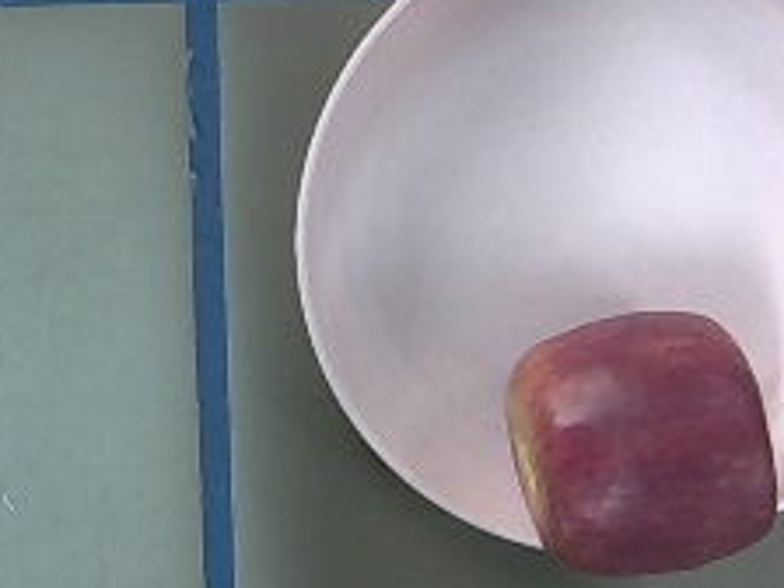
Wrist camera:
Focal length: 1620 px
The distance between the lens and the apple is 44.7cm.
The physical width of the apple comes out to 6.9cm.
